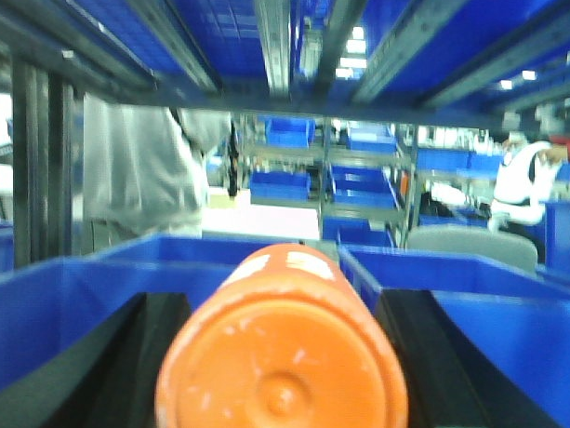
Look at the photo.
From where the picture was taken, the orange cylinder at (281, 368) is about 90 mm away.
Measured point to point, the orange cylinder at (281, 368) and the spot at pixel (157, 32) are 567 mm apart.
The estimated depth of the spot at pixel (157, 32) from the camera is 568 mm.
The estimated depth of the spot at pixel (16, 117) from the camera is 799 mm.
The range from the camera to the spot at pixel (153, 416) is 93 mm.
